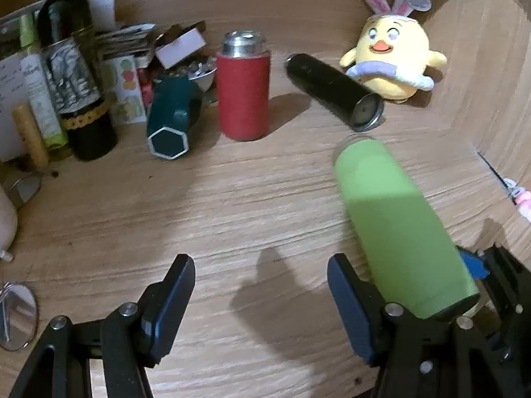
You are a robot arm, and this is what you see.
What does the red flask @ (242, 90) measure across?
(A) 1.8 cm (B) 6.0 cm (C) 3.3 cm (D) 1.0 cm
(B) 6.0 cm
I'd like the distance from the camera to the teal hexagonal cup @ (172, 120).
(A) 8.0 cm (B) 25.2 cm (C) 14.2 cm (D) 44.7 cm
(B) 25.2 cm
